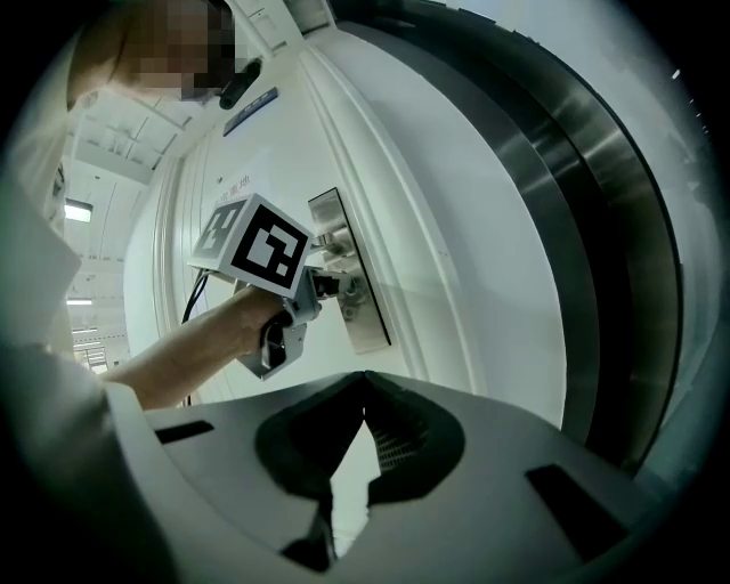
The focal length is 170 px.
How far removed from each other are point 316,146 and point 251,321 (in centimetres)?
43.4

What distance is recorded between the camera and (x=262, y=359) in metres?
0.154

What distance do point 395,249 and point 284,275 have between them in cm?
17.7

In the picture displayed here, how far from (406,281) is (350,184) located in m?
0.205

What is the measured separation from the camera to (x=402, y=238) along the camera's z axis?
25.2 centimetres

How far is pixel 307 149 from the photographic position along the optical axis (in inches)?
13.85

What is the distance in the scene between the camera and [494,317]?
0.790 feet

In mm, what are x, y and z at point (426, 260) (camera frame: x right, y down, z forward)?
(87, -42, 238)

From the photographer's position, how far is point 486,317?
0.245 metres

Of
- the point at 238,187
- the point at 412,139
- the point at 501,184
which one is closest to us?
the point at 501,184

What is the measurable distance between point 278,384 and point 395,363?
11.13 inches

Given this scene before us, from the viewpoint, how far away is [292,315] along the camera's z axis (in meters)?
0.145

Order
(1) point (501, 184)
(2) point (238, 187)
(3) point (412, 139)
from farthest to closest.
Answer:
1. (2) point (238, 187)
2. (3) point (412, 139)
3. (1) point (501, 184)

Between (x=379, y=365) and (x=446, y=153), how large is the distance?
0.418m

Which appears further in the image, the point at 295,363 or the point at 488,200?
the point at 295,363

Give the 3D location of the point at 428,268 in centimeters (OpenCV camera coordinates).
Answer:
(9.0, -3.0, 23.7)

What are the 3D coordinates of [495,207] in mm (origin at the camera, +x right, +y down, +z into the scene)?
(222, -141, 237)

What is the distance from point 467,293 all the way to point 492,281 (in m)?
0.047

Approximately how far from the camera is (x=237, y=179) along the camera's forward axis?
415mm

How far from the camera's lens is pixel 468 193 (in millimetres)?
249

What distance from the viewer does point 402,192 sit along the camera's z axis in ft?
0.808

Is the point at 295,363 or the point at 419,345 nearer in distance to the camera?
the point at 419,345

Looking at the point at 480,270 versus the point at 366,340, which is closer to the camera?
the point at 480,270
